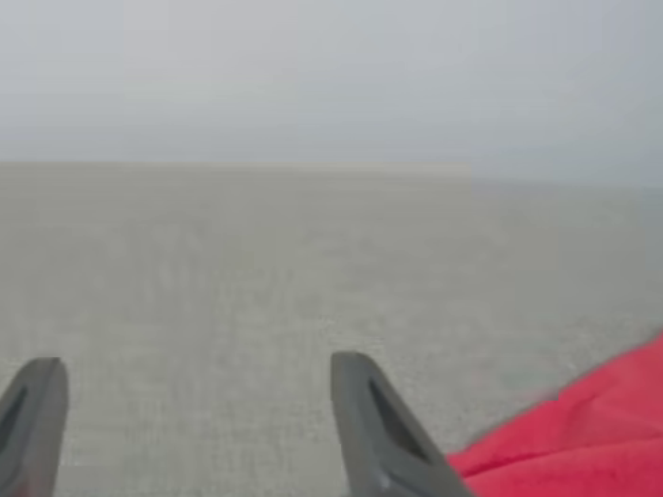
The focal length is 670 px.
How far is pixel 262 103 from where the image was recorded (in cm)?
62.3

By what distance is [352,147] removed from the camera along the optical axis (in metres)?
0.674

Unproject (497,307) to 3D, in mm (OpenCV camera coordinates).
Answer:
(88, 32, 386)

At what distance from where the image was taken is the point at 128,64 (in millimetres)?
570

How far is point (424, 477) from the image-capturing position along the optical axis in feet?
0.265

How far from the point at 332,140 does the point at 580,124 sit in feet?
0.797

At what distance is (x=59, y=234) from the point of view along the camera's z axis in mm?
379

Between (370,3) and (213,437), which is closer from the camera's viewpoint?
(213,437)

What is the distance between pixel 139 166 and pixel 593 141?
0.480 metres

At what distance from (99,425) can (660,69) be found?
0.611 m

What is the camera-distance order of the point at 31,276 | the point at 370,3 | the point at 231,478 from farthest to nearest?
the point at 370,3, the point at 31,276, the point at 231,478

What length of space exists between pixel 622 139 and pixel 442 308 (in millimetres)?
441

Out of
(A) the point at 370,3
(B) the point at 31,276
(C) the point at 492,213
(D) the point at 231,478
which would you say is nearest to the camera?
(D) the point at 231,478

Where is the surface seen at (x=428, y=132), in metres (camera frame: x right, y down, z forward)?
(0.090, -0.113, 0.680)

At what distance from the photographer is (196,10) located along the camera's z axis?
0.551m

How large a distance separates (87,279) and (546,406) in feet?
0.796

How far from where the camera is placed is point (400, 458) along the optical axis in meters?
0.084

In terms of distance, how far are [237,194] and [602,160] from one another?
1.500 ft

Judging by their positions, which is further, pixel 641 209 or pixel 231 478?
pixel 641 209

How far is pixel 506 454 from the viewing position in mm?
310

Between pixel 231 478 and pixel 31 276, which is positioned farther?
pixel 31 276

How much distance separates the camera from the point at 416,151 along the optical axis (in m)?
0.690

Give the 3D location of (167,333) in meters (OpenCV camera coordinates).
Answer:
(-0.084, 0.044, 0.334)
